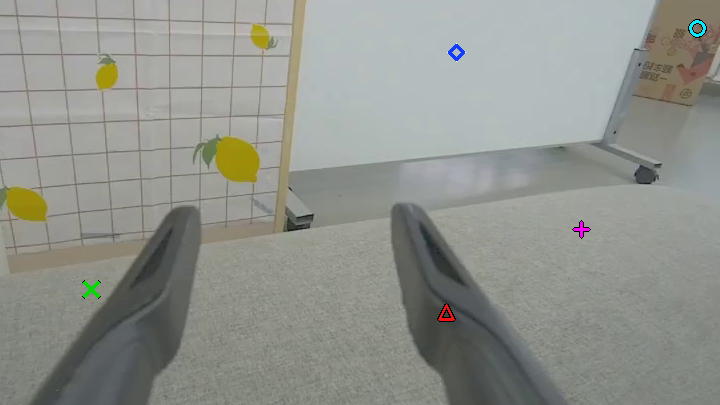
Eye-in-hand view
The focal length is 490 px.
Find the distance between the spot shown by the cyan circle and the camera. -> 238.4 centimetres
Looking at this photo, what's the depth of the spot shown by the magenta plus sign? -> 43.2 centimetres
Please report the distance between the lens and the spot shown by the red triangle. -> 9.5 centimetres
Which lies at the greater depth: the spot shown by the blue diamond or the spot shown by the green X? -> the spot shown by the blue diamond
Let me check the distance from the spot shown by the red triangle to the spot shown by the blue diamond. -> 114.8 centimetres
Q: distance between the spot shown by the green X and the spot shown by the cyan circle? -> 280.5 centimetres
